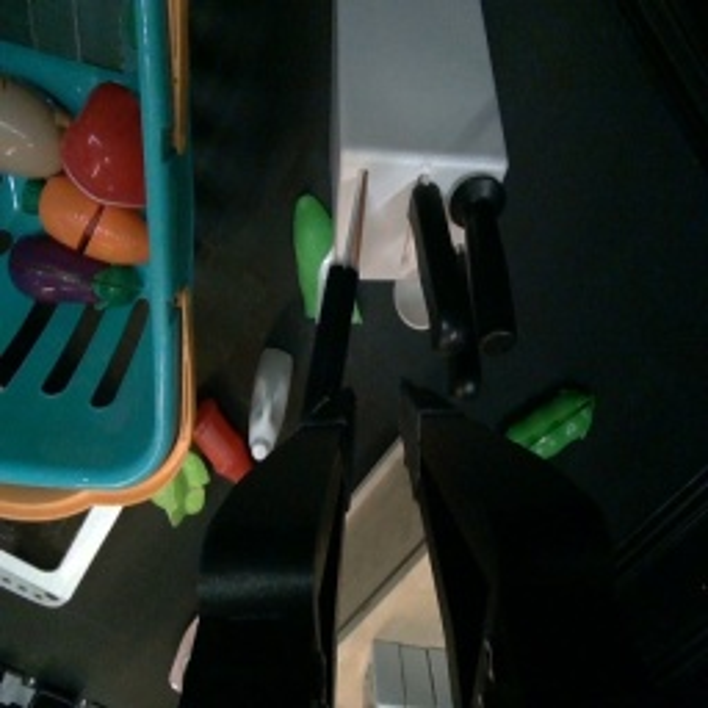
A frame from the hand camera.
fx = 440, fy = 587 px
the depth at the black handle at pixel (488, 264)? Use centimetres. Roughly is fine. 17 cm
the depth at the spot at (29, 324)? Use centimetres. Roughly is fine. 29 cm
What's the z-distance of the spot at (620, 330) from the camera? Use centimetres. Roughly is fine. 37 cm
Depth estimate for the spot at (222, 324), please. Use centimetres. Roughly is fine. 35 cm
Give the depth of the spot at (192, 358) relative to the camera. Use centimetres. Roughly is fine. 22 cm
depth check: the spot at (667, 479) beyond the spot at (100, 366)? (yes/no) yes
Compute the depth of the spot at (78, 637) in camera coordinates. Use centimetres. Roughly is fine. 48 cm
